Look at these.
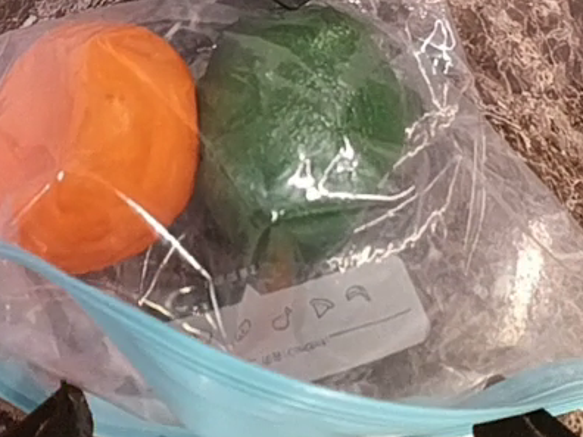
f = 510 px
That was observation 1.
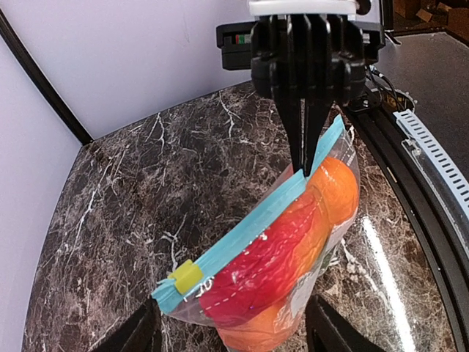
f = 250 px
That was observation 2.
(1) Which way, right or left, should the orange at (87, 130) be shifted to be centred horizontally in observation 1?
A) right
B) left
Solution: A
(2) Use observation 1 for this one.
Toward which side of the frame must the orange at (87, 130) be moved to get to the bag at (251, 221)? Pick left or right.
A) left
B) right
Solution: B
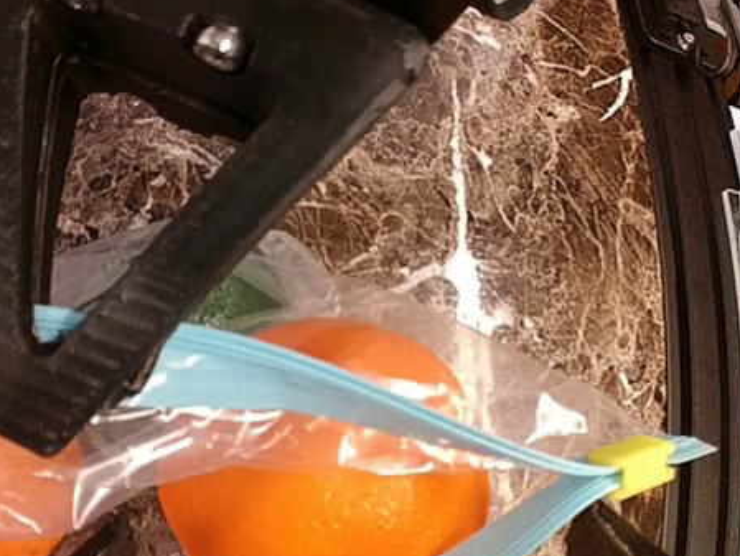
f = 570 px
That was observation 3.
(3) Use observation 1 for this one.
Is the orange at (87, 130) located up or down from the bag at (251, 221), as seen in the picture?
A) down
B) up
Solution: B
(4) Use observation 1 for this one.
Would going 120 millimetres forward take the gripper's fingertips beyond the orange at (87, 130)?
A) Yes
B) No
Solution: A
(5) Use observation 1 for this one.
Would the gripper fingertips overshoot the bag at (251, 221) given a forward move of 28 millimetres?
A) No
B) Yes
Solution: A
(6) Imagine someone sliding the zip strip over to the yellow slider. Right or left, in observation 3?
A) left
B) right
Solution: B
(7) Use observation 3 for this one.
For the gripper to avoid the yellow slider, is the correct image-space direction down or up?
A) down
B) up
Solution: A
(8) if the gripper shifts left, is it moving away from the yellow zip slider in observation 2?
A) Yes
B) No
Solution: B
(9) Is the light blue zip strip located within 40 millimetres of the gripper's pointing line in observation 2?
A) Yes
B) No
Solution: A
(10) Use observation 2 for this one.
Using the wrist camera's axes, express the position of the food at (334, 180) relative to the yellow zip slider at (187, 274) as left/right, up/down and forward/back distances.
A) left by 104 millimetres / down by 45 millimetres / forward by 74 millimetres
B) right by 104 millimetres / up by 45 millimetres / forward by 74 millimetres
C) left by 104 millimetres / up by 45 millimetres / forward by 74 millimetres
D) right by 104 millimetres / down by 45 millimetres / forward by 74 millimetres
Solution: B
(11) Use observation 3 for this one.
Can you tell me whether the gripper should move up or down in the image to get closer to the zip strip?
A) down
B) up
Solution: B
